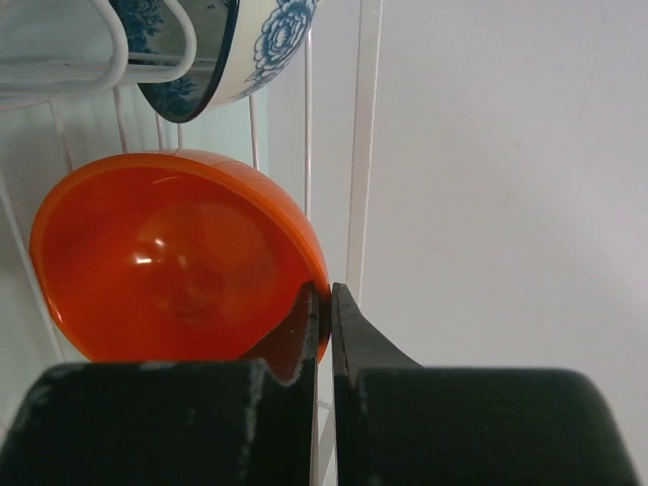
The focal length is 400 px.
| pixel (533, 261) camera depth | 35.8 centimetres |
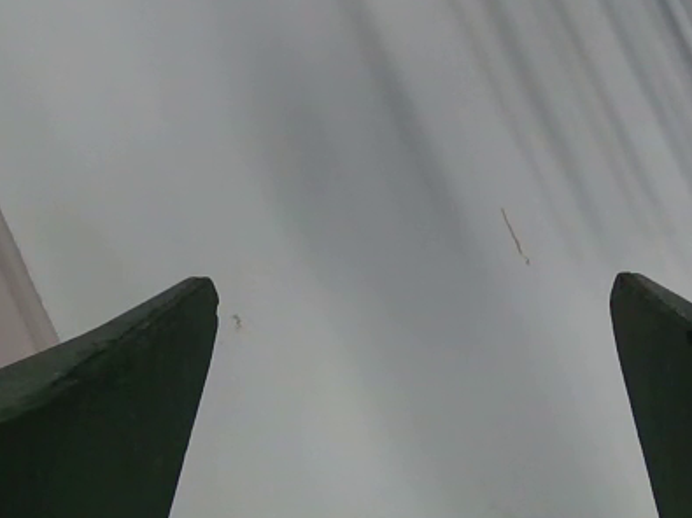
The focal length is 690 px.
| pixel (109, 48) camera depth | 31.8 centimetres |
